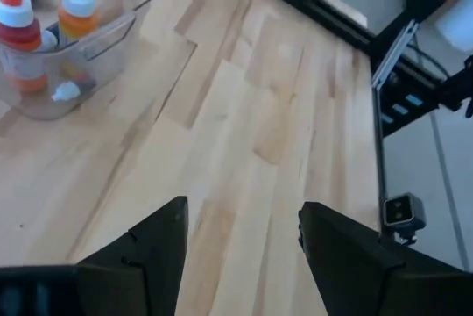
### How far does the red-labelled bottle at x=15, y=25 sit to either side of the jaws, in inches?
Approximately 7.2 inches left.

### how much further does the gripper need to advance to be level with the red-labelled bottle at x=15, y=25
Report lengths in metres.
It's 0.161 metres.

